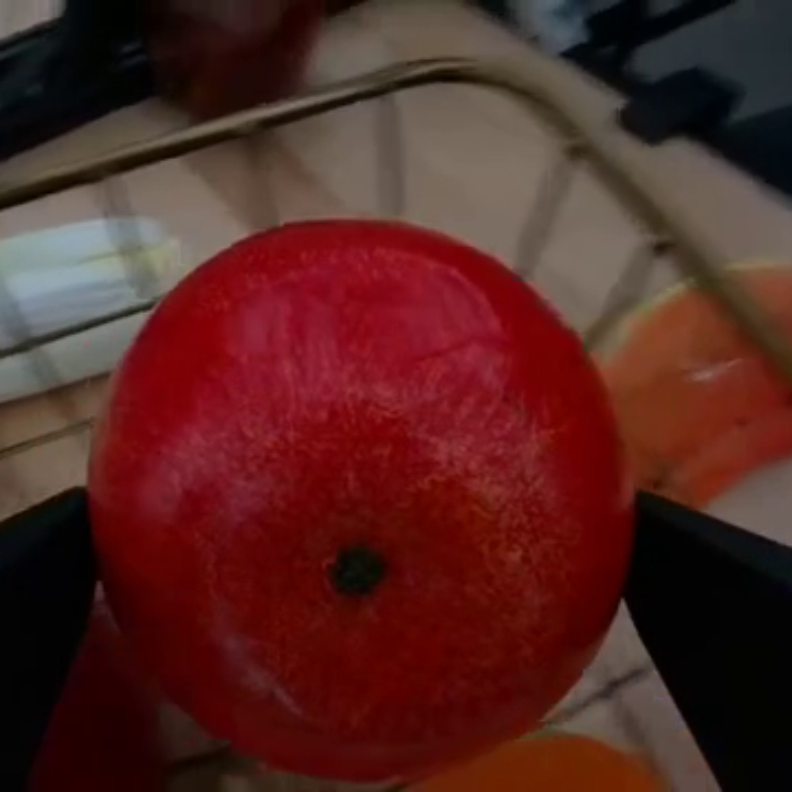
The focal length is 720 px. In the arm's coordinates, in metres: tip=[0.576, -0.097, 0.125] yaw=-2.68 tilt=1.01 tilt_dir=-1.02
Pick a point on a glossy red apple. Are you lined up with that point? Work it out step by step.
Glossy red apple: pixel (355, 496)
Where the gripper would land, going straight down: (372, 526)
Error right in the image ≈ 0.000 m
Error up in the image ≈ -0.012 m (as if seen from straight overhead; perspective puts the point's pixel above the landing spot)
Image right, in the arm's axes = (cos(yaw), sin(yaw)) = (cos(-2.68), sin(-2.68)) = (-0.895, -0.445)
Image up, in the arm's axes = (-sin(yaw), cos(yaw)) = (0.445, -0.895)
Move = error right · image right + error up · image up = 0.000 · (-0.895, -0.445) + (-0.012) · (0.445, -0.895) = (-0.005, 0.011) m
Goal = tip + move = (0.576, -0.097) + (-0.005, 0.011) = (0.571, -0.086) m
Distance to move = √((-0.005)² + 0.011²) = 0.012 m
Lined up (within 0.02 m)? 0.012 < 0.02, so yes
